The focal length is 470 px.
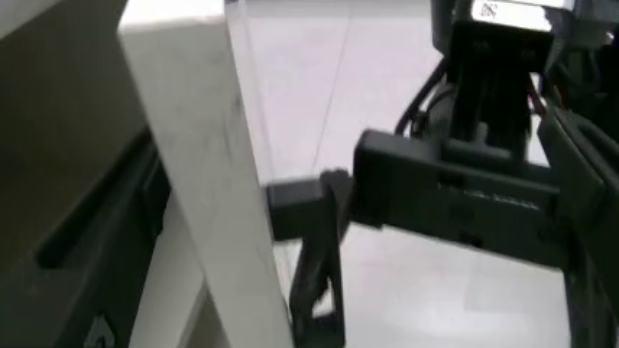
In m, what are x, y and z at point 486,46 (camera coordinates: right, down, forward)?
(0.072, -0.052, 0.186)

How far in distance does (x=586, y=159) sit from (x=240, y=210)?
0.08 meters

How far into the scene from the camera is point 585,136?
0.367ft

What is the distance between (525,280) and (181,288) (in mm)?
623

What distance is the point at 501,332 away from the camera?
2.574ft

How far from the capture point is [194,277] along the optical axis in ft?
1.67

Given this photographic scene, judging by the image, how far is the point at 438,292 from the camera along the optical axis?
83.3cm

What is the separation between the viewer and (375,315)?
2.742ft

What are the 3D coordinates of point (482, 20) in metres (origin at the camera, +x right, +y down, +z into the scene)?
(0.067, -0.059, 0.176)

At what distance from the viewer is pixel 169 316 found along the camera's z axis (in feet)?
1.54

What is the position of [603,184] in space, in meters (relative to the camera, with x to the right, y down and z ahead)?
(0.064, 0.002, 0.100)

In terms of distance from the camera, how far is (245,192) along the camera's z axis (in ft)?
0.37

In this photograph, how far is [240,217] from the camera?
117 millimetres

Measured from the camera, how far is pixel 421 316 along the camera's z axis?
827 millimetres
